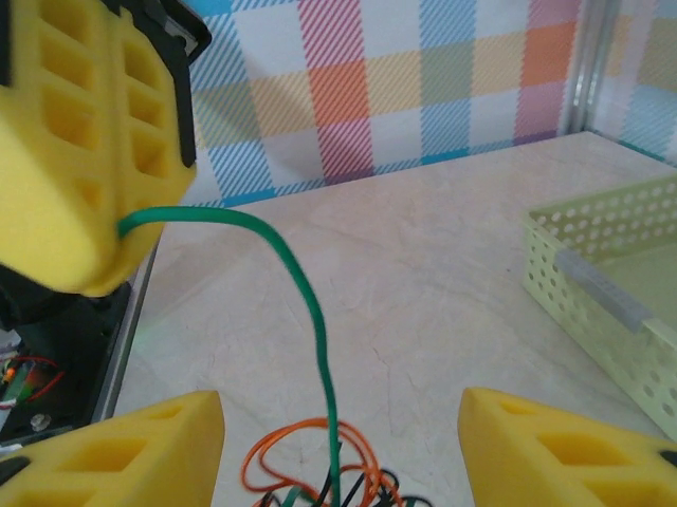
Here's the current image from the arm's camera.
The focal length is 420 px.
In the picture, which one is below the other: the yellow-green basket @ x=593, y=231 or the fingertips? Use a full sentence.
The fingertips appear below the yellow-green basket @ x=593, y=231 in the picture.
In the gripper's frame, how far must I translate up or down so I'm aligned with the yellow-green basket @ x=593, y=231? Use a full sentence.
In the end effector's frame, the vertical correction needed to align with the yellow-green basket @ x=593, y=231 is 81 mm down.
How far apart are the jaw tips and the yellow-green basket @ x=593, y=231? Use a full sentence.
From the end effector fingertips to the yellow-green basket it is 391 mm.
